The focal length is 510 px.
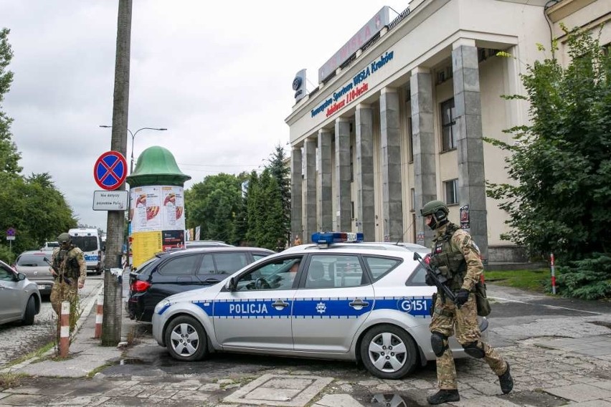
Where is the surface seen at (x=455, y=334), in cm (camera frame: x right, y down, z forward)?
(149, 130, 509)

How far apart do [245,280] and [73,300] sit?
120 inches

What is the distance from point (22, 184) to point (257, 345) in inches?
1399

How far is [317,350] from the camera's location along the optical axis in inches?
242

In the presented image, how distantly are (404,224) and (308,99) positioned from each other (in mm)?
13682

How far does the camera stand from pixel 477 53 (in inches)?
898

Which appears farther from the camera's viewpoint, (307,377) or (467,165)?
(467,165)

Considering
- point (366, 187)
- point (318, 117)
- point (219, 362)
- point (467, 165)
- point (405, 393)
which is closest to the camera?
point (405, 393)

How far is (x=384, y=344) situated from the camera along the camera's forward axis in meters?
5.79

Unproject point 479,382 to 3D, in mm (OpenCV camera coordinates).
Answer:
(1897, 1959, 5605)

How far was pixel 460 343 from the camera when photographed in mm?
5008

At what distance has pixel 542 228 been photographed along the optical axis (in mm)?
12789

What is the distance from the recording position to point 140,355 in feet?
24.7

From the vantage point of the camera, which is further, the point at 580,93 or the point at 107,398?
the point at 580,93

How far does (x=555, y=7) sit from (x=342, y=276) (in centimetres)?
2118

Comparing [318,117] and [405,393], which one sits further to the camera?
[318,117]

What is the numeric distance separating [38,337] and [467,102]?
1776 cm

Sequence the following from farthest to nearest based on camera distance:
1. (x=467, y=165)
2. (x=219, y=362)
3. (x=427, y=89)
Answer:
(x=427, y=89), (x=467, y=165), (x=219, y=362)

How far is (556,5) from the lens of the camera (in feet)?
72.6

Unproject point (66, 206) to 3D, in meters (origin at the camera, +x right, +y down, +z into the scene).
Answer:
(-24.85, 0.34, 53.41)

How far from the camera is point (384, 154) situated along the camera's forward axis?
28.1 metres

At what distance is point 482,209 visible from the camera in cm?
2088

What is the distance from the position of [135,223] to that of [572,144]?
467 inches
